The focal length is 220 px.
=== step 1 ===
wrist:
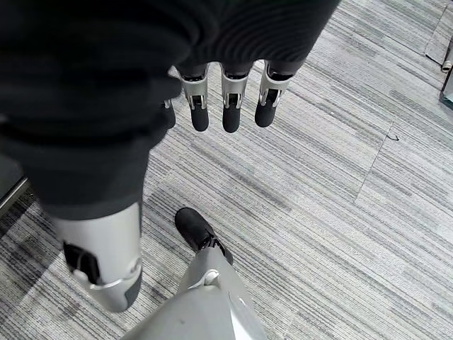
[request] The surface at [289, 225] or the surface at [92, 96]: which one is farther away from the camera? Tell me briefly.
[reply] Looks like the surface at [289, 225].
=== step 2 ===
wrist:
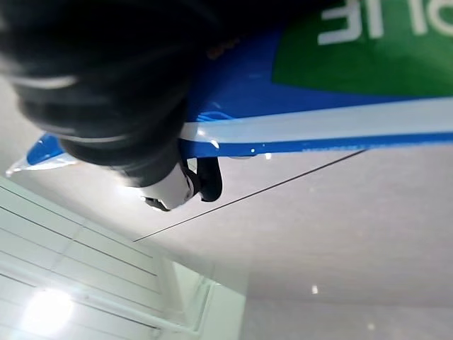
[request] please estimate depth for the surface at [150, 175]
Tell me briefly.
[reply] Estimated at 8.5 cm.
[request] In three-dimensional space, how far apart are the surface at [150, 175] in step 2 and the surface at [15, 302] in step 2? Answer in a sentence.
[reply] I get 207.3 cm.
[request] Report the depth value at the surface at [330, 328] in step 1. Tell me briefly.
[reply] Roughly 49.2 cm from the viewpoint.
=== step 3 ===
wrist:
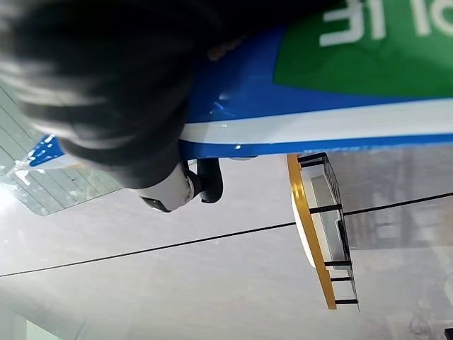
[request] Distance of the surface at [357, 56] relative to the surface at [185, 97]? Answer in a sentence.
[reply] I'd say 5.5 cm.
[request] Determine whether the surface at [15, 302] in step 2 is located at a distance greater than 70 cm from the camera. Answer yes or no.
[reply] Yes.
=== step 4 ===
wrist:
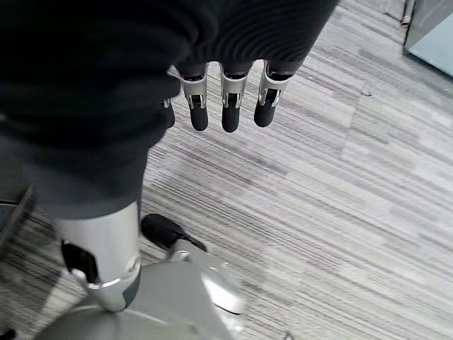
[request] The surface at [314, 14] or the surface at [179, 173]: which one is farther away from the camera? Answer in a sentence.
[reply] The surface at [179, 173] is more distant.
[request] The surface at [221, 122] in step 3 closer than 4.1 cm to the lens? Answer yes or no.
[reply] No.
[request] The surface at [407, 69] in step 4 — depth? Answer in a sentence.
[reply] The camera is 71.2 cm from the surface at [407, 69] in step 4.
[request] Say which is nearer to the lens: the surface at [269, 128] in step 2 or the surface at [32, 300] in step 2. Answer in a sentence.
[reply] The surface at [269, 128] in step 2 is closer.
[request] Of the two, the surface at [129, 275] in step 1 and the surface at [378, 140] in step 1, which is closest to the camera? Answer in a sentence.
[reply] Pretty sure it's the surface at [129, 275] in step 1.
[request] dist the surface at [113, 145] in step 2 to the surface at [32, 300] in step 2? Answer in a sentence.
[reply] The distance is about 209.3 cm.
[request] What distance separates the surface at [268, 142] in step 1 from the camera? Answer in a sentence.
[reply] It's roughly 60.8 cm from the lens.
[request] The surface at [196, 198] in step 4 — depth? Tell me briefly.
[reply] Approximately 56.1 cm.
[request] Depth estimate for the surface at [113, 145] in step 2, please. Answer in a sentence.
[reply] Its depth is about 7.1 cm.
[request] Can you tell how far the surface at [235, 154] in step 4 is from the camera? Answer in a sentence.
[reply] The surface at [235, 154] in step 4 sits about 59.8 cm away.
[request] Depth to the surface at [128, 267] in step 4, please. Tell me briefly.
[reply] Somewhere near 8.4 cm.
